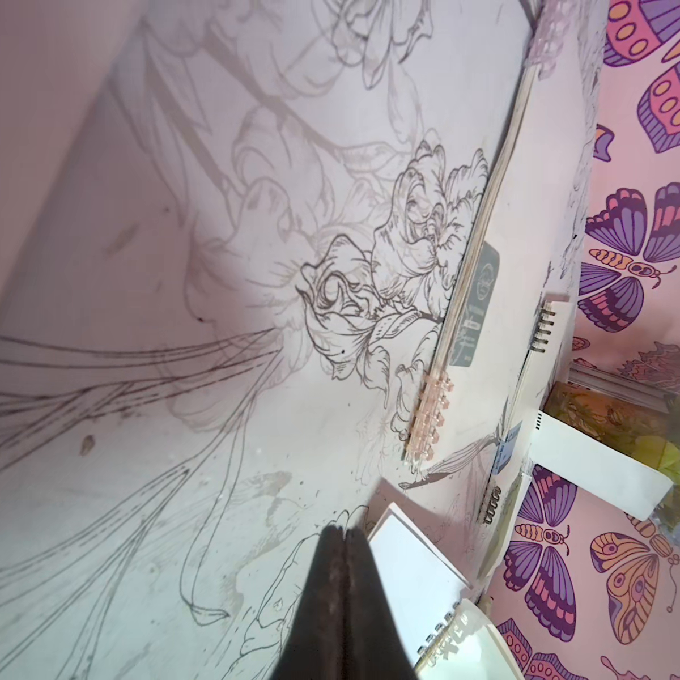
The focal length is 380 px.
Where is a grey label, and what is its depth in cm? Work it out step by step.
Pixel: (485, 275)
Endpoints: (458, 366), (493, 248)
Span in pixels = sqrt((493 - 458)**2 + (366 - 248)**2) = 123 px
Physical span ~ 6.7 cm
Depth = focal length * physical span / span in pixels = 380 * 6.7 / 123 = 20.7 cm
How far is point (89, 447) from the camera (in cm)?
8.1
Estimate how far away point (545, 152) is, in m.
0.259
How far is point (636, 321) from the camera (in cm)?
63.8
